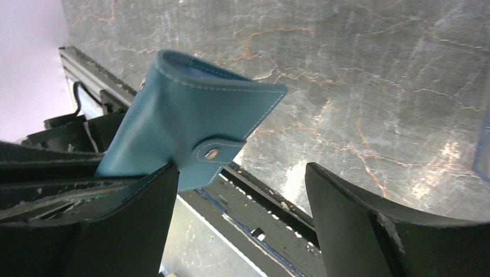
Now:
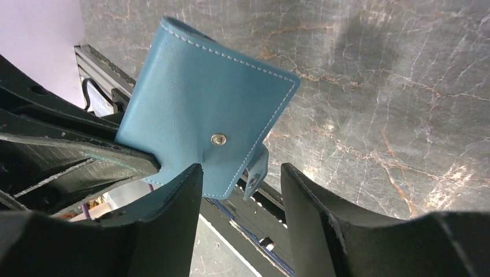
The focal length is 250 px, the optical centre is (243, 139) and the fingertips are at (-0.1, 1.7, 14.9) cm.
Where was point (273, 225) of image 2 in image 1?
[263, 216]
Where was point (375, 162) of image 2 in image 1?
[352, 153]
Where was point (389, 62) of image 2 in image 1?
[360, 61]
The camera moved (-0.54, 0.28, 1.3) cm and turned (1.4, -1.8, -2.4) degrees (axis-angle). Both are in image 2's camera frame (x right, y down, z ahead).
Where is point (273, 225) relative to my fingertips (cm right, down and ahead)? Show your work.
Same point in image 1: (263, 216)
Lens distortion: small
Without the rotation = (263, 216) rotated by (-1.4, 1.8, 2.4) degrees = (268, 224)
Disparity in x = 268 - 273 = -5 px, too small to triangulate
Estimated depth ~ 30.3 cm
Right of the camera = (x - centre x) * depth / focal length = (273 - 243) * 30.3 / 250 = 3.6 cm
Down from the camera = (y - centre y) * depth / focal length = (225 - 139) * 30.3 / 250 = 10.4 cm
From the fingertips = (right, down, depth) - fingertips = (3.6, 10.4, 30.3) - (-0.1, 1.7, 14.9) = (3.7, 8.7, 15.4) cm
Between the fingers? no
